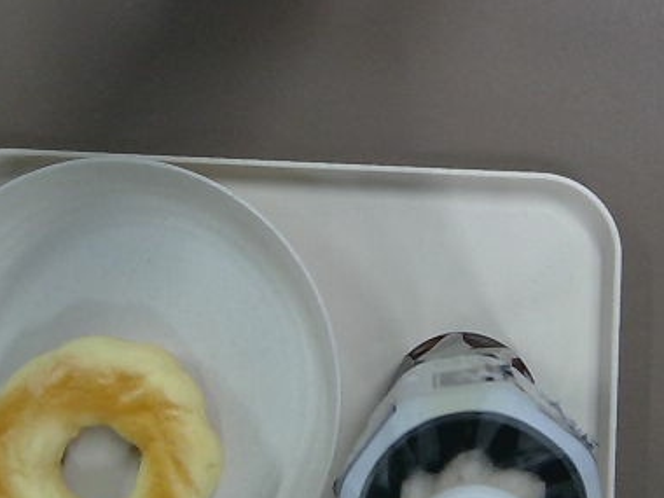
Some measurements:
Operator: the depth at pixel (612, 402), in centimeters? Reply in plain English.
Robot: About 34.0 centimeters.
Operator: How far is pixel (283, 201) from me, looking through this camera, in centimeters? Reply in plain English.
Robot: That's 36.8 centimeters.
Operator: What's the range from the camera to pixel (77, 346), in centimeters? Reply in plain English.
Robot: Roughly 35.3 centimeters from the viewpoint.
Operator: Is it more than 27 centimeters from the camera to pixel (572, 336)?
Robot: Yes
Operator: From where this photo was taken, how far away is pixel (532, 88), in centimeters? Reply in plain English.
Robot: Close to 35.6 centimeters.
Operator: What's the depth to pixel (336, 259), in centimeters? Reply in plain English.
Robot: Somewhere near 36.3 centimeters.
